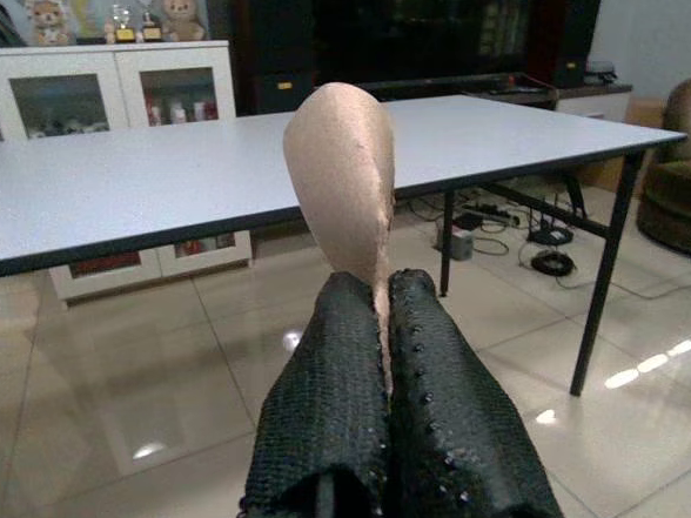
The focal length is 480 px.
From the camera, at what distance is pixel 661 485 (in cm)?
96.1

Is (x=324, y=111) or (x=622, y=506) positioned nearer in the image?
(x=324, y=111)

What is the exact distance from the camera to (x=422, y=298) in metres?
0.086

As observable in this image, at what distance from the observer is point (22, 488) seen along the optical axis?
3.269 feet

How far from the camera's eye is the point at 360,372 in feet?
0.215

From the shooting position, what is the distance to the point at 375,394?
0.064 m

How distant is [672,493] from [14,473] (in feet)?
4.483

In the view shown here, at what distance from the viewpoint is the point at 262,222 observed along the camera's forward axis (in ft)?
1.946

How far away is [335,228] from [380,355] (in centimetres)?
4.5

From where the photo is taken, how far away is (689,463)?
3.296 ft

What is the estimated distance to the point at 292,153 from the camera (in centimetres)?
12.5

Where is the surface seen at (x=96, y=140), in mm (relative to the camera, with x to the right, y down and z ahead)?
(-525, -250, 989)

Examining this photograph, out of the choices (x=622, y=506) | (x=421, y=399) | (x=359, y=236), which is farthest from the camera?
(x=622, y=506)

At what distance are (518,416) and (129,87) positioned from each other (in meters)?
1.588

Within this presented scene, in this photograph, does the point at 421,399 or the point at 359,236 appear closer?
the point at 421,399

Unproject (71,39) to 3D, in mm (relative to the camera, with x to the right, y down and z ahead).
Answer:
(-867, -694, 1473)

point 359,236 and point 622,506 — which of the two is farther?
point 622,506

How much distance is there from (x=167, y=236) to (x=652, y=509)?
3.322ft

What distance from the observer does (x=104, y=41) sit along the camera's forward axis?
59.92 inches

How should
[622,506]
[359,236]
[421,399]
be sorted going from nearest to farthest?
[421,399] < [359,236] < [622,506]

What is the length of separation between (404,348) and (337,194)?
4.7 centimetres

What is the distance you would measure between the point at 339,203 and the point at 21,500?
120.3cm

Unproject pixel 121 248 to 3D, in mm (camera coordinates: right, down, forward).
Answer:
(-253, -12, 532)
